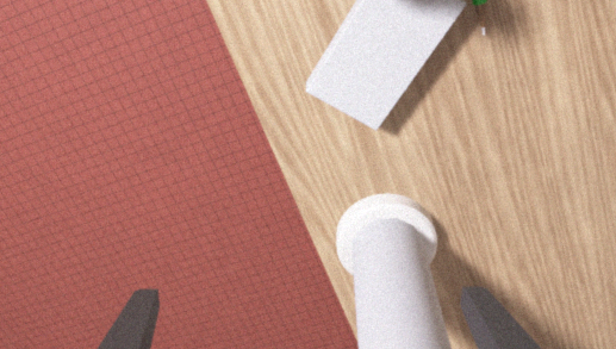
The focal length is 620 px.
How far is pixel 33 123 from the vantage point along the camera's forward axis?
123.7 centimetres

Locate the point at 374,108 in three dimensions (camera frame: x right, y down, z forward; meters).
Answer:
(0.052, -0.051, 0.492)

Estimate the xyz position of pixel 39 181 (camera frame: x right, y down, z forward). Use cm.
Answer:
(-57.5, 1.5, 130.2)

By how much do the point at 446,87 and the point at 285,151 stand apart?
0.14 meters

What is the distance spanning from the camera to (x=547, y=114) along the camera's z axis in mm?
517

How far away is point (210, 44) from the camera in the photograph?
1.15 m

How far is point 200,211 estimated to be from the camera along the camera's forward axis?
4.368ft

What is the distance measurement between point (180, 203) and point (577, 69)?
3.174ft

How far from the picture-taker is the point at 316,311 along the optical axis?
1461 millimetres

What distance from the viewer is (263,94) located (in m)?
0.51

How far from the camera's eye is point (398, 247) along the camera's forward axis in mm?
504

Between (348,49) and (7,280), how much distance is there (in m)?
1.27

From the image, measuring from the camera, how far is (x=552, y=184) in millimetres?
548

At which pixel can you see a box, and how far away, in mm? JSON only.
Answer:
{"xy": [384, 41], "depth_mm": 465}
